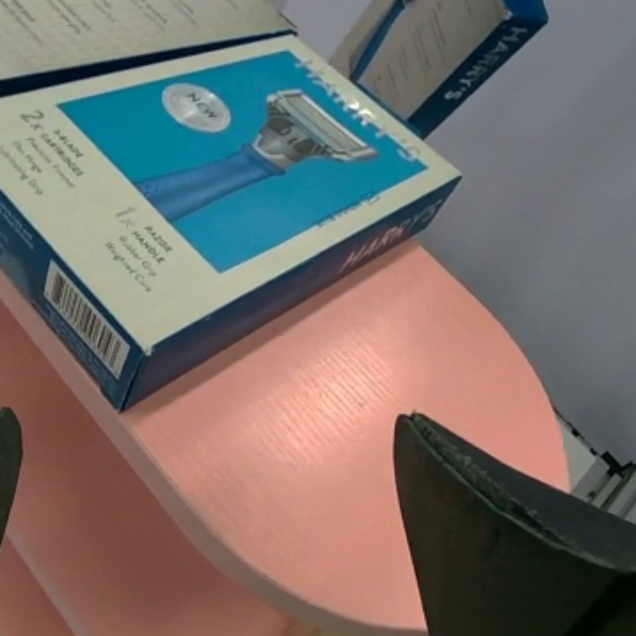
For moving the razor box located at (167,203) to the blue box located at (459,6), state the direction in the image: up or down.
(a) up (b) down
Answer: (a) up
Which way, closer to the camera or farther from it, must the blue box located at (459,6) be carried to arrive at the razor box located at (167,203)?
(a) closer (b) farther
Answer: (a) closer
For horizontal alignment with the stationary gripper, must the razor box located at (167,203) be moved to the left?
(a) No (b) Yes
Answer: (a) No
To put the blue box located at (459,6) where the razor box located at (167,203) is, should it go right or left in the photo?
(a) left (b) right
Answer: (a) left
